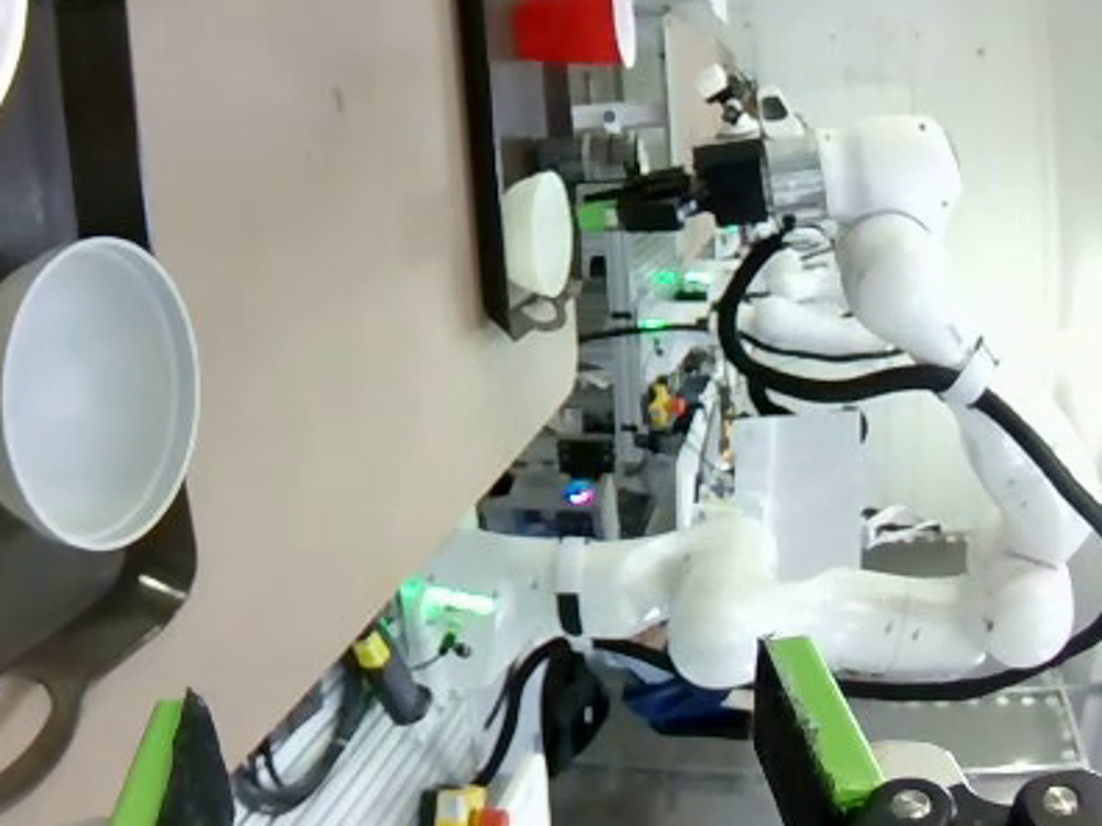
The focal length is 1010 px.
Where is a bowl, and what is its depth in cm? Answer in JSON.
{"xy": [79, 365], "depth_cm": 38.4}
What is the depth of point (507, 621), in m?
1.046
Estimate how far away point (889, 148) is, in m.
0.786
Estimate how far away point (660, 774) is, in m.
3.743
